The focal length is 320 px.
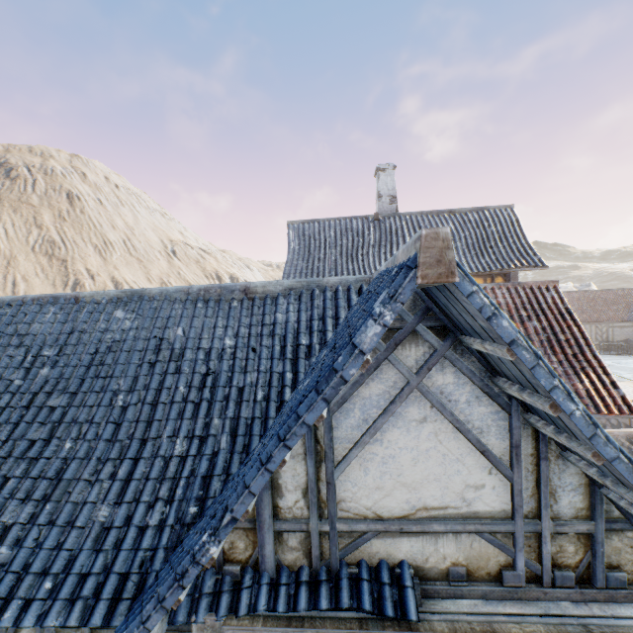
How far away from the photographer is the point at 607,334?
100 feet

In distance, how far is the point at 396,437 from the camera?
2805mm

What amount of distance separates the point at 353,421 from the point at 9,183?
89.2 metres

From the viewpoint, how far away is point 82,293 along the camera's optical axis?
531 centimetres

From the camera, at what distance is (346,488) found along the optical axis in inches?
113

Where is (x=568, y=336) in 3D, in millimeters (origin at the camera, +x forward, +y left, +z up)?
(8047, -6400, -516)

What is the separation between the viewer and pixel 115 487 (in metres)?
3.53

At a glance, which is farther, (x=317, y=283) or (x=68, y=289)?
(x=68, y=289)

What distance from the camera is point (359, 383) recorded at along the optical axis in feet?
9.09

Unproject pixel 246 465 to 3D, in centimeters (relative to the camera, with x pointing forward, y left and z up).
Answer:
(305, 67, -144)

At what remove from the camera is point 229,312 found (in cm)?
489

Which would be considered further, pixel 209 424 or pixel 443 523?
pixel 209 424

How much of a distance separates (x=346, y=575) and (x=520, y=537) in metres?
1.54

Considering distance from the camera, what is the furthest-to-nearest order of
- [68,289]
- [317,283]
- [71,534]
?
[68,289], [317,283], [71,534]

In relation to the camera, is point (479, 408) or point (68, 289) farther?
point (68, 289)

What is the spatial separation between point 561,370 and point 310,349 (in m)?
6.81

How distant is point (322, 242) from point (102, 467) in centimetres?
1173

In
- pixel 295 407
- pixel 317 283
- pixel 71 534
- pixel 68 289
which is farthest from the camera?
pixel 68 289

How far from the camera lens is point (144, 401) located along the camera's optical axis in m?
4.14

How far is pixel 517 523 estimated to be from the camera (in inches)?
107

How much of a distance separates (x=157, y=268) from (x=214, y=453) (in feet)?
227

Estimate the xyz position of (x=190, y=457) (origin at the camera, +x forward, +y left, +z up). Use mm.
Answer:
(3686, 1468, -1641)

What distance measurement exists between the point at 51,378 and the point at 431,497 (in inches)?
202
